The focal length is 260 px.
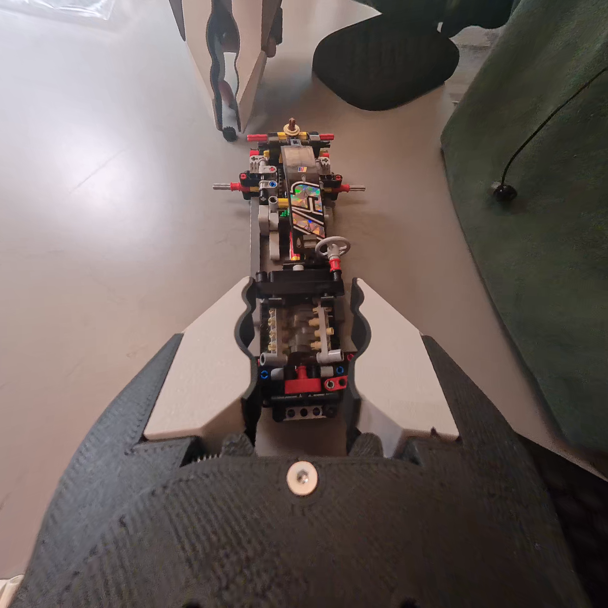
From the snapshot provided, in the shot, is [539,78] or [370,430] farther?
[539,78]

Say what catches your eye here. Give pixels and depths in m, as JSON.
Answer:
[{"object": "shiny metal screw", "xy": [301, 477], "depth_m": 0.052}, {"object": "chassis", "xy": [297, 230], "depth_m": 0.162}, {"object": "sticker panel", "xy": [307, 210], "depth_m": 0.168}, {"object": "green seat", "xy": [543, 230], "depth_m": 0.177}]

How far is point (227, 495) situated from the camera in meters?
0.048

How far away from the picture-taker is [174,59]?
299mm

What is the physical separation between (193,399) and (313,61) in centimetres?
40.0

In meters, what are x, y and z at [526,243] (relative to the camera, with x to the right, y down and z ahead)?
(0.163, -0.045, 0.186)

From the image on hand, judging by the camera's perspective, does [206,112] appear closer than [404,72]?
Yes

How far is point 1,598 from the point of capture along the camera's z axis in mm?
130

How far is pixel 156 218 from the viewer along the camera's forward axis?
224 mm

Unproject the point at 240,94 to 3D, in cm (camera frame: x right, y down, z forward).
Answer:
(-5.8, -19.1, 23.2)

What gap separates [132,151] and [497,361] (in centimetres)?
37.6

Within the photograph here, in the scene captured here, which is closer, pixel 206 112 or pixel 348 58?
pixel 206 112

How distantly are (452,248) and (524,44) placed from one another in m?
0.157

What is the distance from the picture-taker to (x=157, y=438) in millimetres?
61

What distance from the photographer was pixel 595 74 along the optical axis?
154mm

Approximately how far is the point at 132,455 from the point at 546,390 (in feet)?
0.798

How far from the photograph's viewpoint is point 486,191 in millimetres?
220

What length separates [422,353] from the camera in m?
0.085
